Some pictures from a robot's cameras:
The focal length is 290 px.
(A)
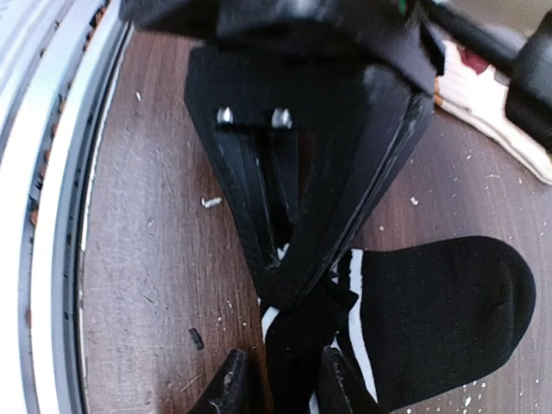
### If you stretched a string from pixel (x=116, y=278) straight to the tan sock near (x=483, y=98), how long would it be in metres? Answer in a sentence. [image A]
Pixel (x=116, y=278) and the tan sock near (x=483, y=98) sit about 0.261 m from each other.

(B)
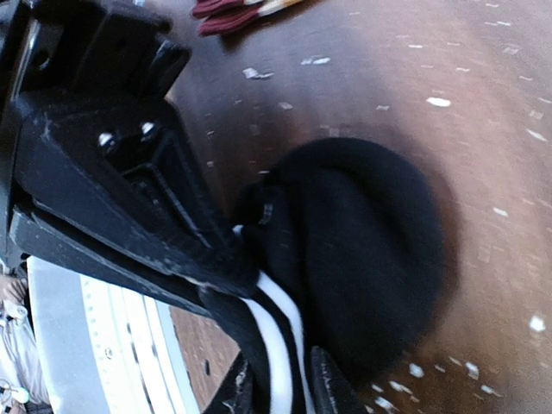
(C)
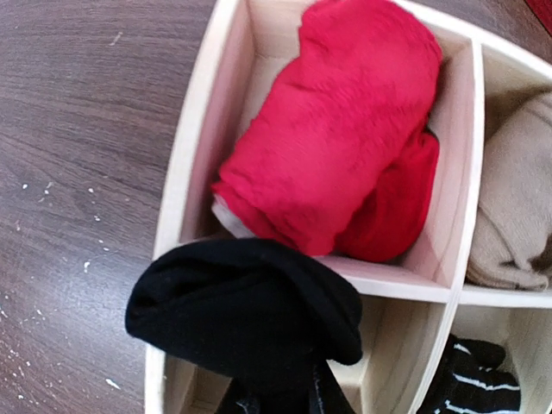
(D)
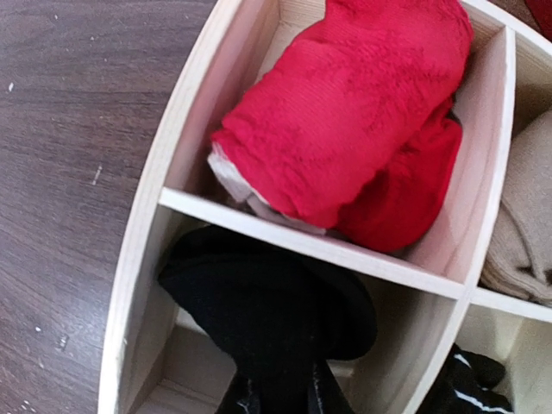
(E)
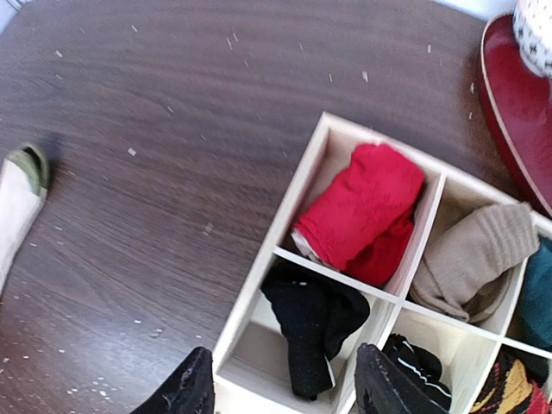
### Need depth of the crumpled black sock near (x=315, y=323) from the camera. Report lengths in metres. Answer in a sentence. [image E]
Seen from the camera, the crumpled black sock near (x=315, y=323) lies at a depth of 0.164 m.

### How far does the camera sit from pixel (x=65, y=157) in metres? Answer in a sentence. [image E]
As far as I can tell, pixel (x=65, y=157) is 0.255 m from the camera.

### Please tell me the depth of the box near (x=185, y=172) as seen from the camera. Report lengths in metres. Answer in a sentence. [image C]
As far as I can tell, the box near (x=185, y=172) is 0.075 m from the camera.

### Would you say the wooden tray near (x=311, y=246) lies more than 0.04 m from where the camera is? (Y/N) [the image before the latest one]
Y

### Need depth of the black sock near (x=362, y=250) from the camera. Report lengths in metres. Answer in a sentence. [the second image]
The black sock near (x=362, y=250) sits 0.084 m from the camera.

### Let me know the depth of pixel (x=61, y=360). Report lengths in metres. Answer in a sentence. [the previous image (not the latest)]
Measured from the camera, pixel (x=61, y=360) is 0.118 m away.

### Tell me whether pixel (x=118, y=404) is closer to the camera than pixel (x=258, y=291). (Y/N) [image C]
N

